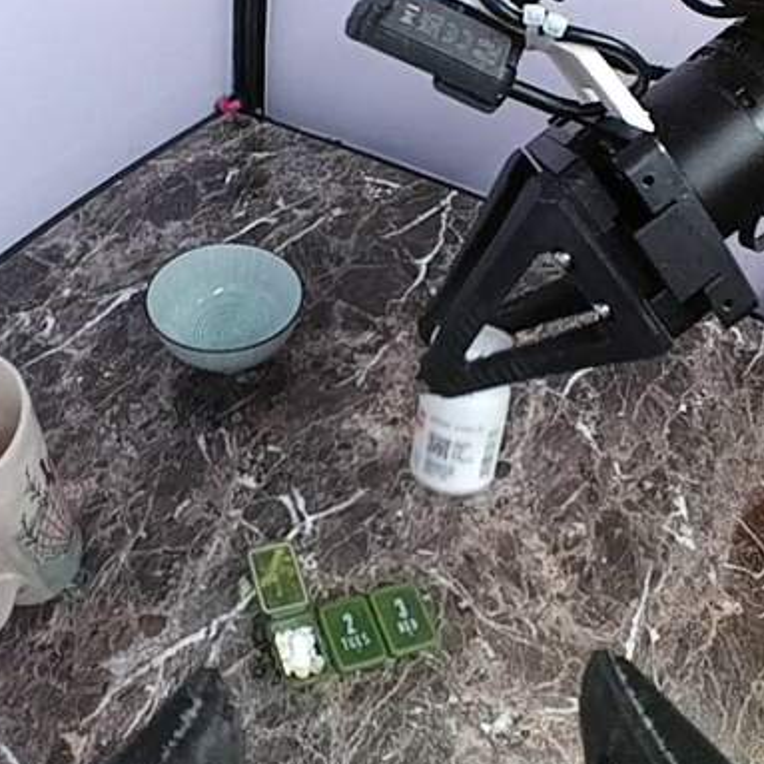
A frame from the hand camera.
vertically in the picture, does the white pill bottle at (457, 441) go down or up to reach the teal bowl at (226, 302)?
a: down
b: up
b
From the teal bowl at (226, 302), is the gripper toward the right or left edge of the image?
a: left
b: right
b
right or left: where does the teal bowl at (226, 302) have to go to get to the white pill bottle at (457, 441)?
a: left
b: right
b
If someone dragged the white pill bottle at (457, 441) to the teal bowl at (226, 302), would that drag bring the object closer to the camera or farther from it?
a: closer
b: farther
b
